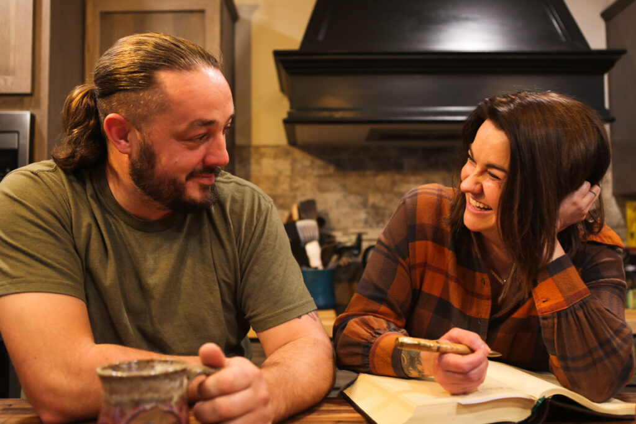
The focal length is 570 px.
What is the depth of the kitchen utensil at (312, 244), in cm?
213.3
